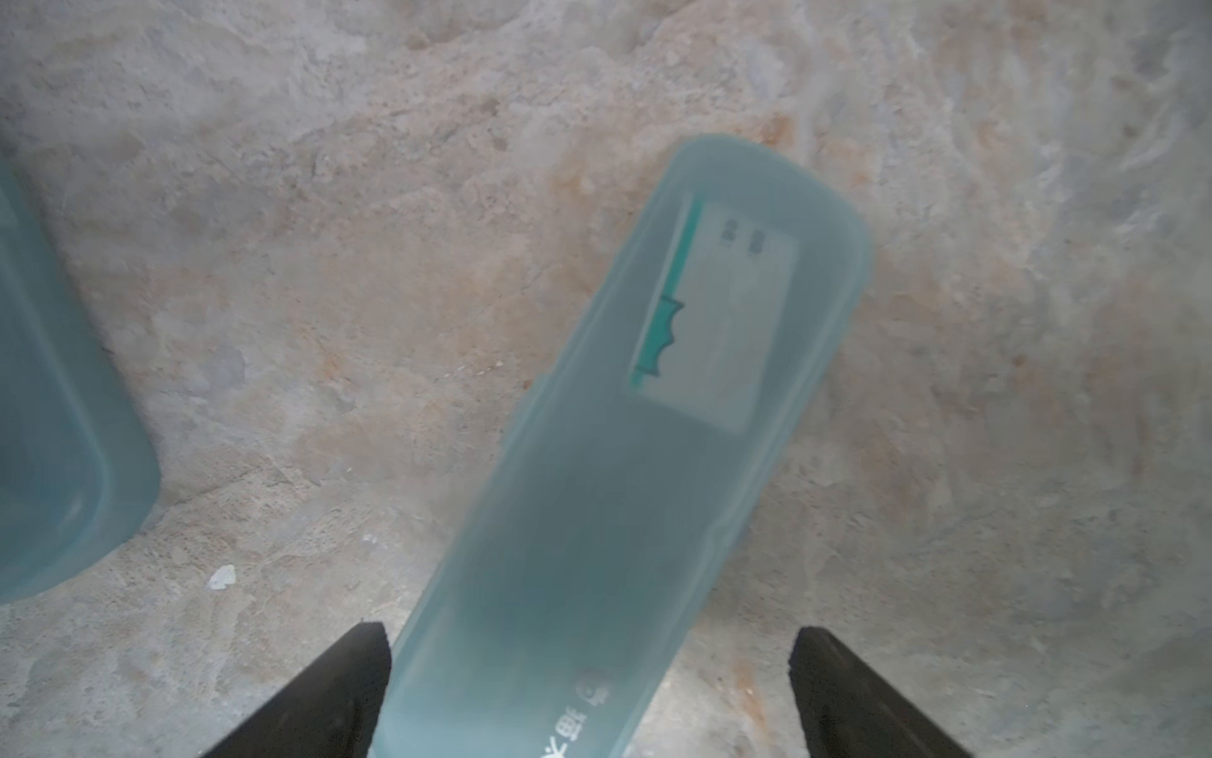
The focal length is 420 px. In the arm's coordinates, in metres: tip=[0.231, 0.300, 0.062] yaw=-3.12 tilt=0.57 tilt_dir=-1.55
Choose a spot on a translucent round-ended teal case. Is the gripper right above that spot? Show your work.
Translucent round-ended teal case: at (553, 617)
Spot straight below the gripper: (593, 585)
Error right in the image ~ -0.012 m
Error up in the image ~ -0.009 m
Image right, in the arm's axes = (cos(yaw), sin(yaw)) = (cos(-3.12), sin(-3.12)) = (-1.000, -0.022)
Image up, in the arm's axes = (-sin(yaw), cos(yaw)) = (0.022, -1.000)
Move = error right * image right + error up * image up = -0.012 * (-1.000, -0.022) + (-0.009) * (0.022, -1.000) = (0.012, 0.009) m
Target = tip + move = (0.231, 0.300) + (0.012, 0.009) = (0.243, 0.309) m
Length of the move = sqrt(0.012**2 + 0.009**2) = 0.015 m
Lined up (within 0.02 m)? 0.015 < 0.02, so yes
